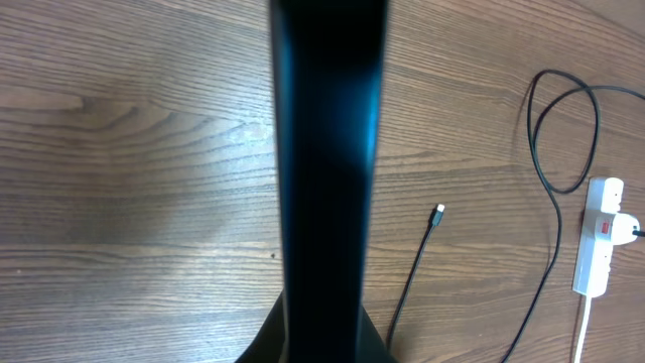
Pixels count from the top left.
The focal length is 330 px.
closer one? point (206, 113) / point (370, 342)
Options: point (370, 342) | point (206, 113)
=> point (370, 342)
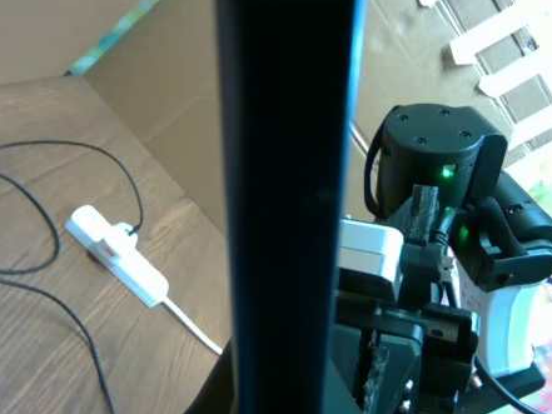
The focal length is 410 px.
closer one? point (542, 218) / point (377, 244)
Options: point (377, 244) | point (542, 218)
=> point (377, 244)
